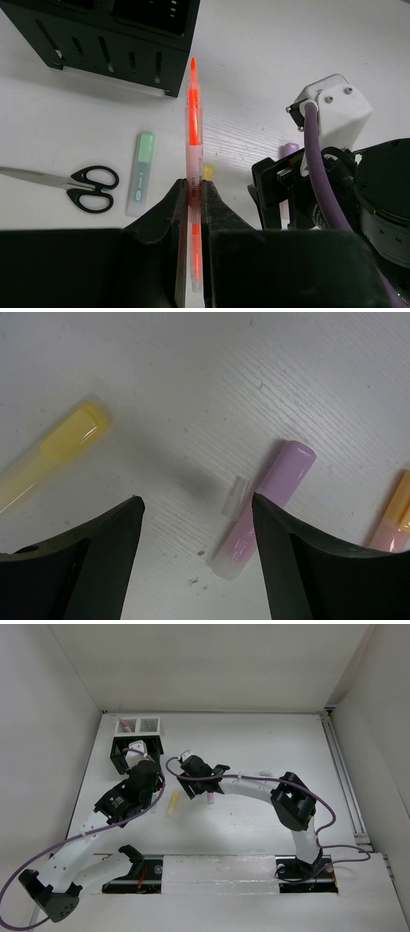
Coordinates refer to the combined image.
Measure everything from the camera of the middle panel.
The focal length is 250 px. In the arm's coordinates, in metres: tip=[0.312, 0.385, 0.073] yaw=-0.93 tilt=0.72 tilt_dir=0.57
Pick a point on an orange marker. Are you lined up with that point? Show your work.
Orange marker: pixel (394, 517)
Spot straight below the gripper: (196, 484)
Error right in the image ≈ 0.151 m
Error up in the image ≈ -0.028 m
Image right, in the arm's axes = (cos(yaw), sin(yaw)) = (cos(-0.93), sin(-0.93)) = (0.598, -0.802)
Image up, in the arm's axes = (-sin(yaw), cos(yaw)) = (0.802, 0.598)
Move = error right × image right + error up × image up = 0.151 × (0.598, -0.802) + (-0.028) × (0.802, 0.598) = (0.068, -0.138) m
Target = tip + move = (0.312, 0.385) + (0.068, -0.138) = (0.380, 0.247) m
Length of the move = √(0.068² + (-0.138)²) = 0.154 m
Lined up (within 0.02 m)? 0.154 ≥ 0.02, so no
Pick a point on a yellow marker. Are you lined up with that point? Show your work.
Yellow marker: pixel (58, 456)
Spot straight below the gripper: (196, 484)
Error right in the image ≈ -0.093 m
Error up in the image ≈ 0.024 m
Image right, in the arm's axes = (cos(yaw), sin(yaw)) = (cos(-0.93), sin(-0.93)) = (0.598, -0.802)
Image up, in the arm's axes = (-sin(yaw), cos(yaw)) = (0.802, 0.598)
Move = error right × image right + error up × image up = -0.093 × (0.598, -0.802) + 0.024 × (0.802, 0.598) = (-0.036, 0.089) m
Target = tip + move = (0.312, 0.385) + (-0.036, 0.089) = (0.276, 0.474) m
Length of the move = √((-0.036)² + 0.089²) = 0.096 m
Lined up (within 0.02 m)? 0.096 ≥ 0.02, so no
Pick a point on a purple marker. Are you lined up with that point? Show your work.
Purple marker: pixel (286, 473)
Spot straight below the gripper: (196, 484)
Error right in the image ≈ 0.062 m
Error up in the image ≈ 0.010 m
Image right, in the arm's axes = (cos(yaw), sin(yaw)) = (cos(-0.93), sin(-0.93)) = (0.598, -0.802)
Image up, in the arm's axes = (-sin(yaw), cos(yaw)) = (0.802, 0.598)
Move = error right × image right + error up × image up = 0.062 × (0.598, -0.802) + 0.010 × (0.802, 0.598) = (0.045, -0.044) m
Target = tip + move = (0.312, 0.385) + (0.045, -0.044) = (0.357, 0.341) m
Length of the move = √(0.045² + (-0.044)²) = 0.063 m
Lined up (within 0.02 m)? 0.063 ≥ 0.02, so no
